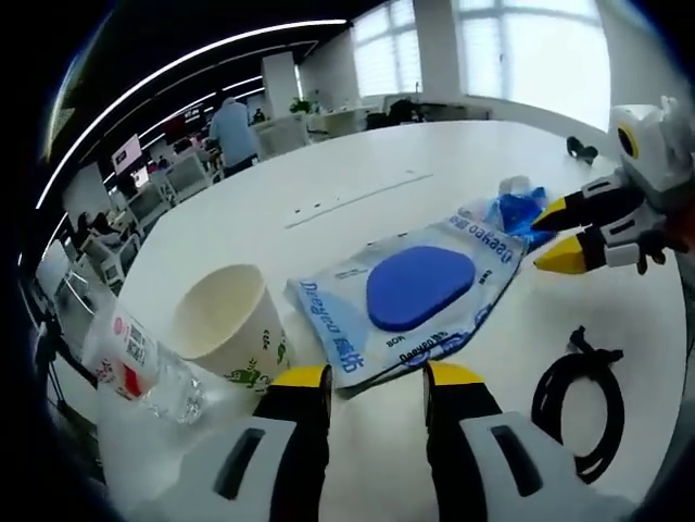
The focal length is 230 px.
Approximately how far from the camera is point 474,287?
0.20 meters

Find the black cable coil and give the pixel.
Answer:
[576, 408]

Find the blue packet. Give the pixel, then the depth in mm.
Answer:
(519,207), 240 mm

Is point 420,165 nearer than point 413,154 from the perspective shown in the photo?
Yes

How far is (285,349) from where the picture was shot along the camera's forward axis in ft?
0.46

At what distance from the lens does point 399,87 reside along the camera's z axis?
8.804 ft

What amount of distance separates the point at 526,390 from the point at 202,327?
0.760 feet

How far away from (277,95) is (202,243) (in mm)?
5737

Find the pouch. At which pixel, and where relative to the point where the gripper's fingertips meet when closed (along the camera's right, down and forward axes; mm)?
[407, 291], offset (34, -30, 69)

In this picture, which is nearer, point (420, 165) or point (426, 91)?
point (420, 165)

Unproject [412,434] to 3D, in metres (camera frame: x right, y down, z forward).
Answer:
(0.027, 0.107, 0.118)

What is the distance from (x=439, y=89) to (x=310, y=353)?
314.8cm

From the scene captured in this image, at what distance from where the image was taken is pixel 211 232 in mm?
369

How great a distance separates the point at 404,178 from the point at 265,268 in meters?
0.29

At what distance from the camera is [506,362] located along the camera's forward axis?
142mm

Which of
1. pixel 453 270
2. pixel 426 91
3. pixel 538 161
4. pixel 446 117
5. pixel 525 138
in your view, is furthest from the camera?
pixel 426 91

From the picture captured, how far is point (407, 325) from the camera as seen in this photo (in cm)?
17.3

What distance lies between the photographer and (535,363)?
5.28 inches

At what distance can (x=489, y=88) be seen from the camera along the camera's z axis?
1635mm

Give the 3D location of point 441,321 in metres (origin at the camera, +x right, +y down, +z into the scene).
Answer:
(0.057, 0.042, 0.175)
